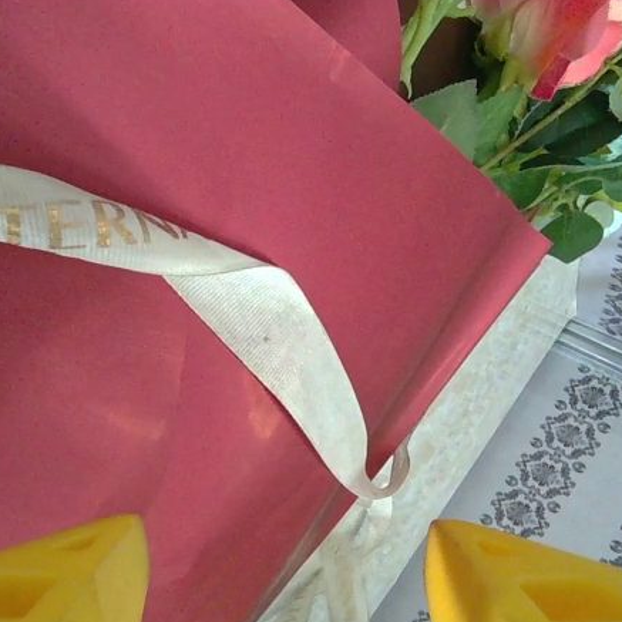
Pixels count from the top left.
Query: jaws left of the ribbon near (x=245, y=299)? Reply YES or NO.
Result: NO.
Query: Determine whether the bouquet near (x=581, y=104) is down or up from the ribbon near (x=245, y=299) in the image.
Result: Up.
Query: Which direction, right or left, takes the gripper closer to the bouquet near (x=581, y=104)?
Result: Right.
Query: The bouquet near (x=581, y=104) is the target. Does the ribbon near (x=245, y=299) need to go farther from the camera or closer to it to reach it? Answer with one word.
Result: Farther.
